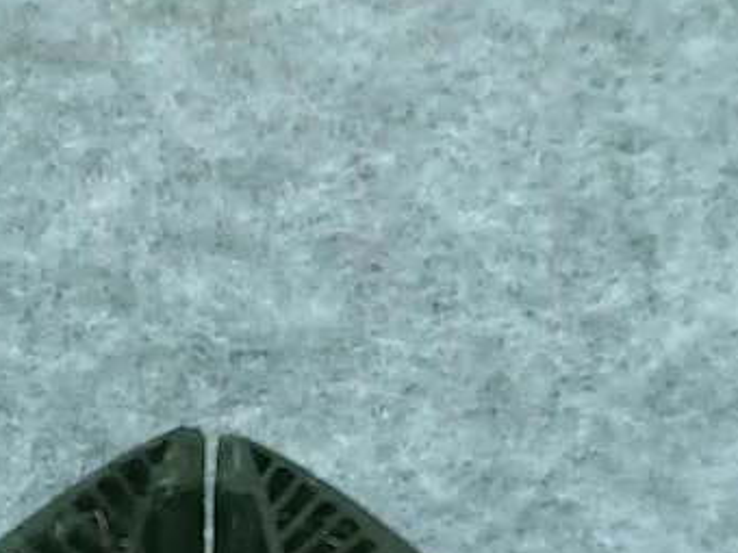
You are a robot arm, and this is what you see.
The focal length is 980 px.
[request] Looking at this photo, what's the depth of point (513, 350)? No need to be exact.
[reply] Approx. 0.14 m
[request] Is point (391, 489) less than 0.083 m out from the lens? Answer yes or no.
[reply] No
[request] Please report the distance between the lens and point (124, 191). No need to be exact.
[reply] Approx. 0.14 m
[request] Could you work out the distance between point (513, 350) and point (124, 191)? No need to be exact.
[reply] Approx. 0.06 m
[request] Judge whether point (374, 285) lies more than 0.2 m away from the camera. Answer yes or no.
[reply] No
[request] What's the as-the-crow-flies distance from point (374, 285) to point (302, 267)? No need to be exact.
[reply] Approx. 0.01 m
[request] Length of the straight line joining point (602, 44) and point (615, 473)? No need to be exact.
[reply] Approx. 0.06 m
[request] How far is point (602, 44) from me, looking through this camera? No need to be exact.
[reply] Approx. 0.15 m
